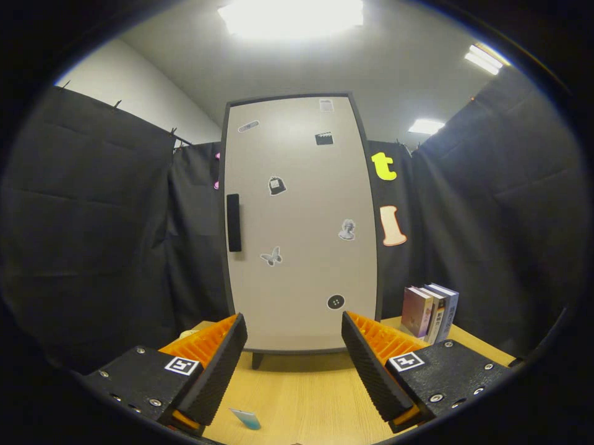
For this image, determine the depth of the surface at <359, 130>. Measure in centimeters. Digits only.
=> 46.0
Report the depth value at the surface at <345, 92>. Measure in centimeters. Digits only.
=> 47.0
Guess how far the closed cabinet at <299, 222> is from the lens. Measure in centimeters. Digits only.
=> 45.4
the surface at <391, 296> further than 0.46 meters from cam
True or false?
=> True
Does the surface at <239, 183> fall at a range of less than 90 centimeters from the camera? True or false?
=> True
